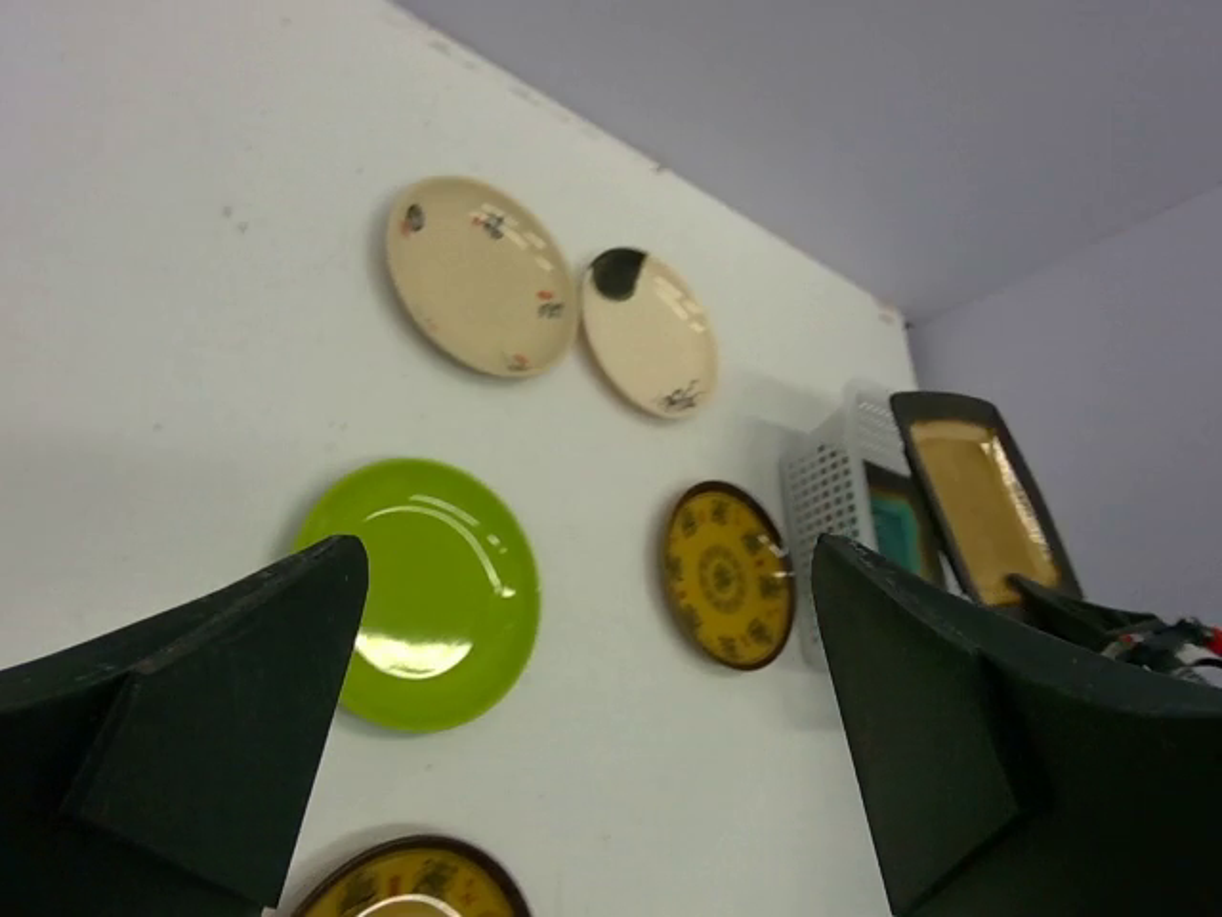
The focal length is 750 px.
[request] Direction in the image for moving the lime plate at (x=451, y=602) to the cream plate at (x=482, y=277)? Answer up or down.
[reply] up
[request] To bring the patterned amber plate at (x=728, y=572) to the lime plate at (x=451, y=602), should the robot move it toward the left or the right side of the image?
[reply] left
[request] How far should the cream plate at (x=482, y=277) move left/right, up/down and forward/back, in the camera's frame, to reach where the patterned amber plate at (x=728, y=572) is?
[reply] 0.181 metres to the right; 0.213 metres down; 0.081 metres forward
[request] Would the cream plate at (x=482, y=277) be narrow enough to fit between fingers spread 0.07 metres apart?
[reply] nope
